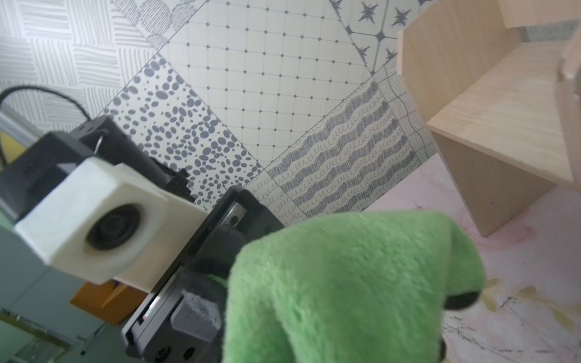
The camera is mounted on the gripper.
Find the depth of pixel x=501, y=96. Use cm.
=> 26.6 cm
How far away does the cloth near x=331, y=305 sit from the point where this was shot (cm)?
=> 5.7 cm
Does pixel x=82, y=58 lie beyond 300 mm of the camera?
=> yes
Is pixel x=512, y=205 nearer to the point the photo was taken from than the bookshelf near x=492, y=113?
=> no
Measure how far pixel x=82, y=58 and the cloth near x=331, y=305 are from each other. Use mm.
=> 707 mm
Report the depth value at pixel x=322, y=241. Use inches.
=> 2.6 in
